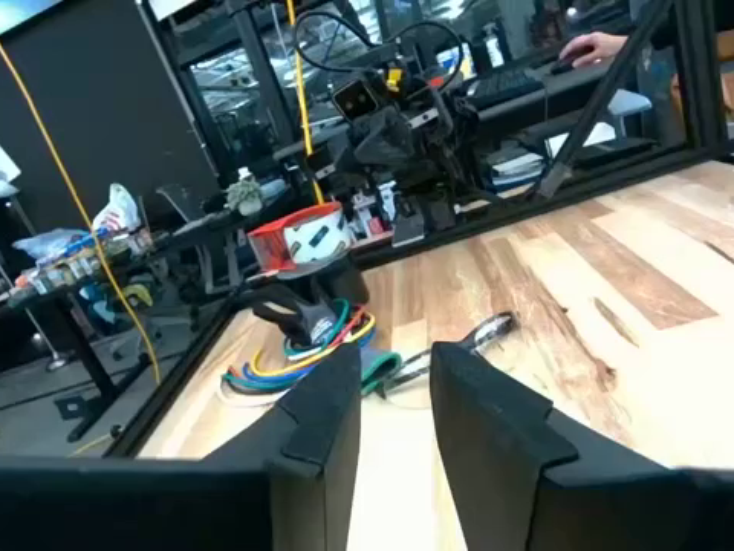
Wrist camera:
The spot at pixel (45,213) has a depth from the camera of 11.5ft.
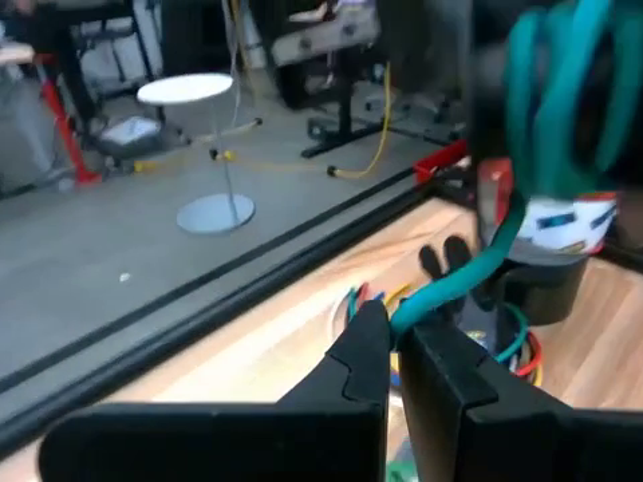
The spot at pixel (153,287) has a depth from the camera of 6.2ft.
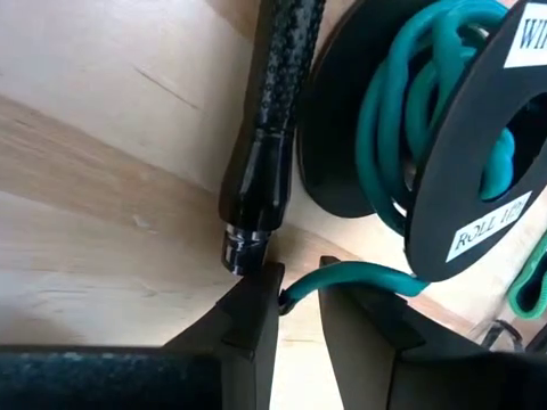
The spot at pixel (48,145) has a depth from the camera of 0.2ft.
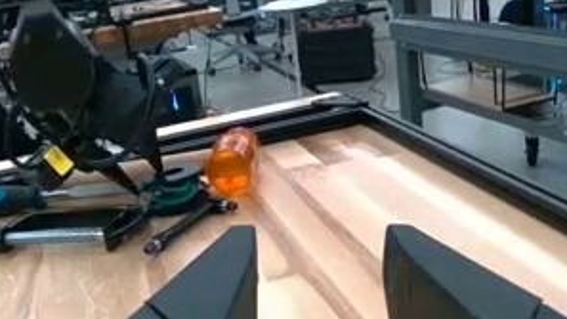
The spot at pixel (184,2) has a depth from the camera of 8.4ft.
